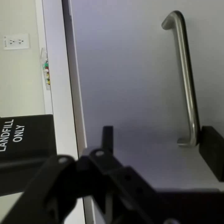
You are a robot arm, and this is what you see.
<question>Depth estimate for pixel x=17, y=33, please. Give it in millimetres.</question>
<answer>~1070 mm</answer>
<question>Which of pixel x=104, y=145 and pixel x=30, y=151 is at the greater distance from the camera?</question>
<answer>Pixel x=30, y=151</answer>
<question>depth of pixel x=151, y=81
Give it in millimetres.</question>
<answer>~176 mm</answer>
<question>Give me the range from the camera to pixel x=55, y=30. Give it in millimetres.</question>
<answer>~448 mm</answer>
<question>Estimate the true distance between pixel x=104, y=145 and pixel x=30, y=151. Give it in millimetres.</question>
<answer>~383 mm</answer>
<question>Need the closer of pixel x=104, y=29 and pixel x=32, y=101 to the camera.</question>
<answer>Pixel x=104, y=29</answer>
